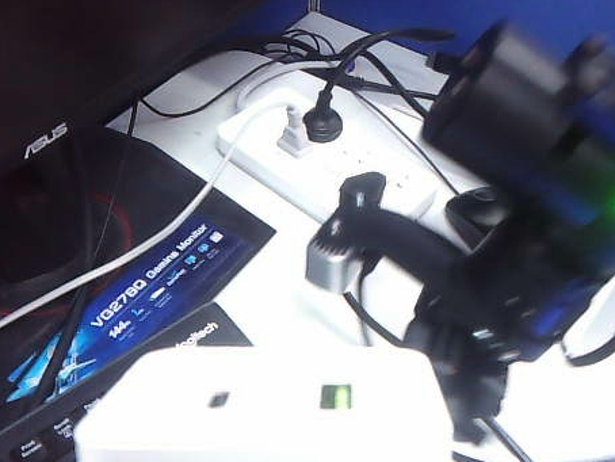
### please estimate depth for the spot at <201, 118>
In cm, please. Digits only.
58.7

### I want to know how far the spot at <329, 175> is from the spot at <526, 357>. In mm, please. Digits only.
255

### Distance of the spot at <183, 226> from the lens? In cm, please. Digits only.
48.3

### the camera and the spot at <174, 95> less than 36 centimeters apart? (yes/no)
no

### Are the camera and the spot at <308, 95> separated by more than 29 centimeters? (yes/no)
yes

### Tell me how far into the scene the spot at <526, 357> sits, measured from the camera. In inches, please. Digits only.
11.3

